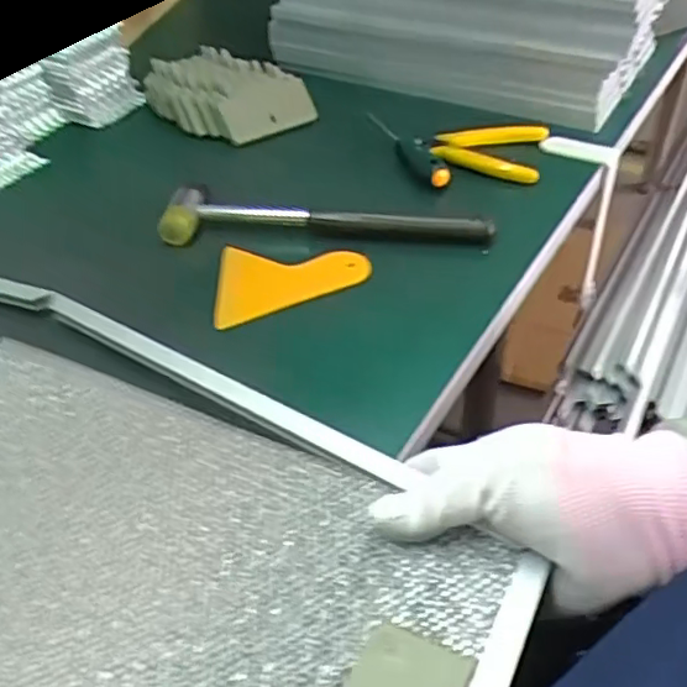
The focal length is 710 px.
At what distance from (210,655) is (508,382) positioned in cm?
114.2

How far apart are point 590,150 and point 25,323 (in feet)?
1.45

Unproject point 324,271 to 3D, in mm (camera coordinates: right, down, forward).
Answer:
(-13, -50, 495)

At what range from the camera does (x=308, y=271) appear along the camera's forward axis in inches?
19.52

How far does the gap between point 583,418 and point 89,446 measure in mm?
411

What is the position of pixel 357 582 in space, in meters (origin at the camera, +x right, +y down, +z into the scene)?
(0.006, 0.100, 0.299)

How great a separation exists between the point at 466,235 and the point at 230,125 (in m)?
0.25

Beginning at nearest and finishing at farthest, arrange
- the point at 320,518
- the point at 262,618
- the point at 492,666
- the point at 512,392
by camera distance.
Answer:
1. the point at 492,666
2. the point at 262,618
3. the point at 320,518
4. the point at 512,392

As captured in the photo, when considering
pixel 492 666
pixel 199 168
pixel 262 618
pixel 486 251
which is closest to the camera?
pixel 492 666

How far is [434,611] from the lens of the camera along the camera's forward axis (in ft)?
0.94

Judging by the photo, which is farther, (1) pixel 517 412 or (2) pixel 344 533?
(1) pixel 517 412

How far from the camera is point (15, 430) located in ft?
1.26

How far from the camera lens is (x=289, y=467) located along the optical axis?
0.34 metres

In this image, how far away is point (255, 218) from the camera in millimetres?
517

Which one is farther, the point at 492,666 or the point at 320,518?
the point at 320,518

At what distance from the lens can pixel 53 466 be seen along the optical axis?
0.37 metres

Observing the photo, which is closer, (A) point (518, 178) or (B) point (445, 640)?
(B) point (445, 640)

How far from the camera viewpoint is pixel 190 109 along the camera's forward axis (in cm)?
63.1

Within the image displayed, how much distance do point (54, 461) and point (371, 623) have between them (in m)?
0.19

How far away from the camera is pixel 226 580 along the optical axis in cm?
30.9

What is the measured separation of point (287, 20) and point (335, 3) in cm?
5.2

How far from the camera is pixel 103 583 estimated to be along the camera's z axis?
316 mm

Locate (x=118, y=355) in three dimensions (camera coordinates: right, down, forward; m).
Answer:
(-0.130, 0.007, 0.410)
